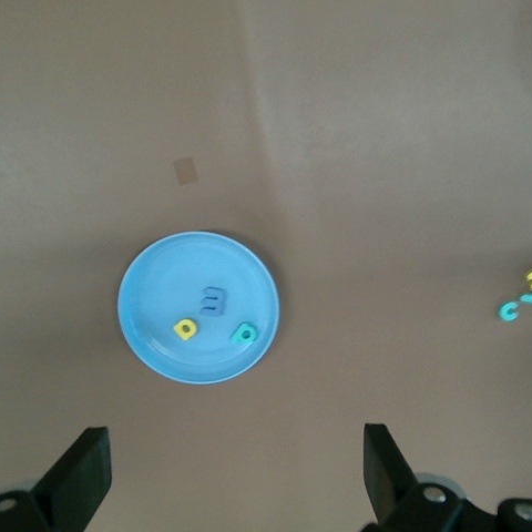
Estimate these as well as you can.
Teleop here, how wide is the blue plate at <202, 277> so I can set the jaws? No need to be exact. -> 0.20 m
